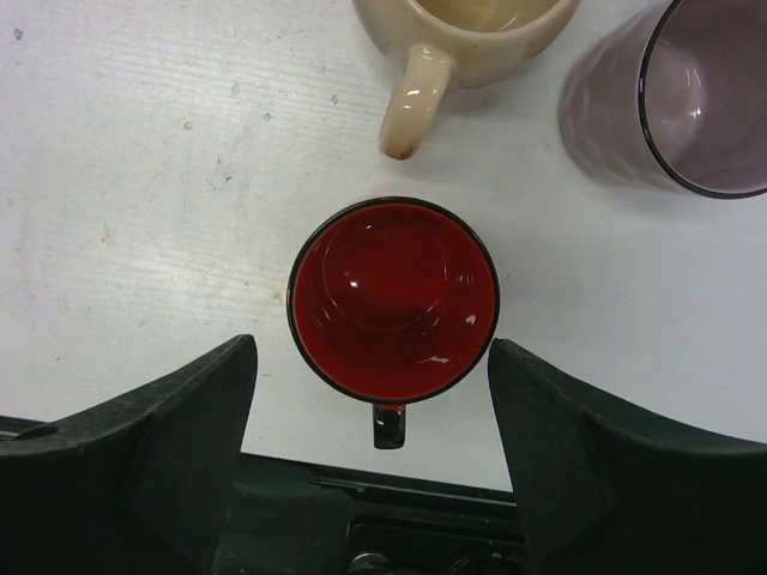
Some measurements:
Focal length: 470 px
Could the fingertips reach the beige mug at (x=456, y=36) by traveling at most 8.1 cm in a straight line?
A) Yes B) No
B
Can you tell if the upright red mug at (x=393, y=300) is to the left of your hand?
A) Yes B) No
B
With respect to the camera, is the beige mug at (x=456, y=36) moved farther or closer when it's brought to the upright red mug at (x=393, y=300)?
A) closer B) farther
B
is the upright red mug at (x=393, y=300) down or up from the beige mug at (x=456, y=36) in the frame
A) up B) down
B
